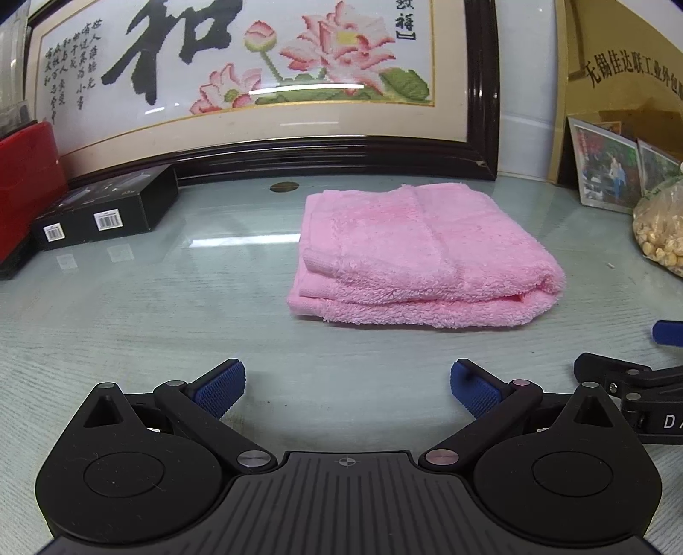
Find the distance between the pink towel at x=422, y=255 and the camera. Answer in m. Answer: roughly 0.193 metres
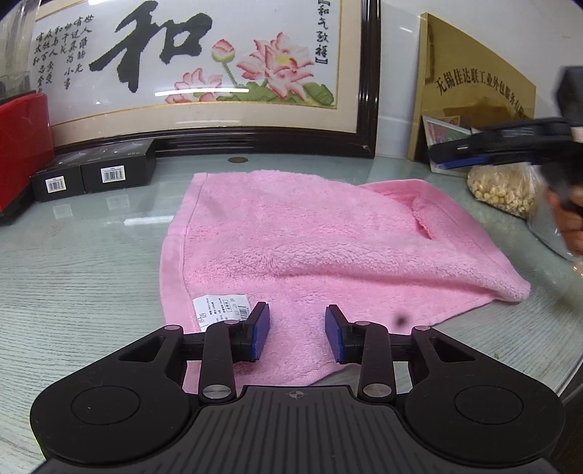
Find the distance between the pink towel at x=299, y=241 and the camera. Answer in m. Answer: roughly 0.226 metres
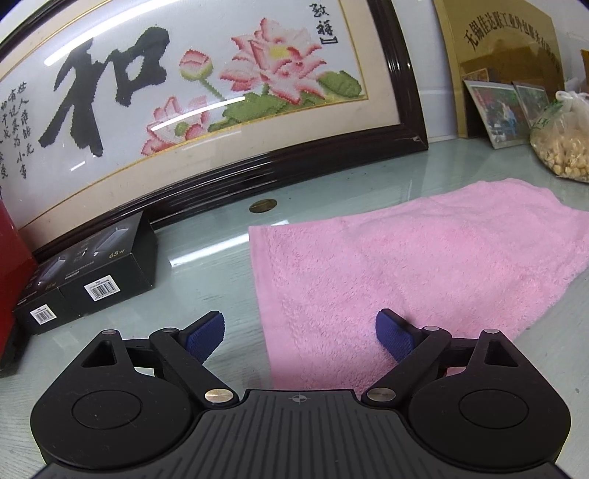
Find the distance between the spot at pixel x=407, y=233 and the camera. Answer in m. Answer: roughly 0.210 metres
